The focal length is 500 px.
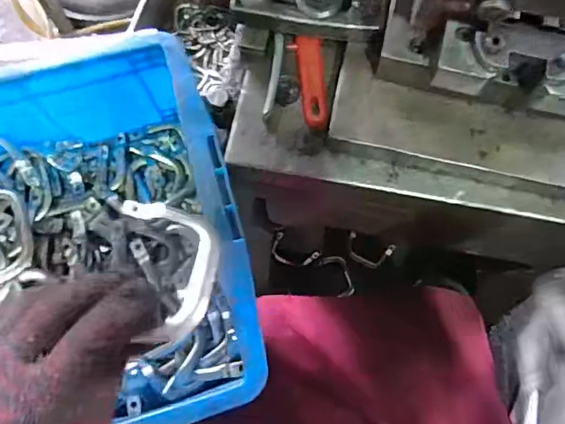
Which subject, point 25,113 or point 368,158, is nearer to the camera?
point 368,158

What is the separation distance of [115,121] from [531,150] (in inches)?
18.05

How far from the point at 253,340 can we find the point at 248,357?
0.043ft

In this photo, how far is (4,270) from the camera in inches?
20.53

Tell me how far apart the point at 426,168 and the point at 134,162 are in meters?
0.349

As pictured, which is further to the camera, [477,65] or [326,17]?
[326,17]

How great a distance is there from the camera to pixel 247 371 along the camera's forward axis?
1.337 feet

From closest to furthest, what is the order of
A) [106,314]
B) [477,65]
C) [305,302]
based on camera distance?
[106,314] → [477,65] → [305,302]

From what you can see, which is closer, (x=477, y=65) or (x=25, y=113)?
(x=477, y=65)

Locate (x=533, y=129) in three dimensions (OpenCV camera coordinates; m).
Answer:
(0.220, -0.072, 0.412)

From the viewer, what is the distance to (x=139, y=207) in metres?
0.365

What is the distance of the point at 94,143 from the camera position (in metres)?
0.605

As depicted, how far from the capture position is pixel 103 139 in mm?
610

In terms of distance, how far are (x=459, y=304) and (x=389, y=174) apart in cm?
28.0

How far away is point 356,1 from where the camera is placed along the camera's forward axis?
16.46 inches

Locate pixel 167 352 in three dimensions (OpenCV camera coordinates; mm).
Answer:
(-116, 141, 540)

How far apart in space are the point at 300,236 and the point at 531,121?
0.822 metres

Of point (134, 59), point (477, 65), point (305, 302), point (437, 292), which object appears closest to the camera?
point (477, 65)

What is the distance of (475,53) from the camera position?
346mm

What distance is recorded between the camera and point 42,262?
55.8 centimetres

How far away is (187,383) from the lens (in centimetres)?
52.7

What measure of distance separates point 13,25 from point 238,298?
1.363 meters

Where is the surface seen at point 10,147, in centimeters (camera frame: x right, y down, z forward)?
(-28.9, -7.2, 54.7)
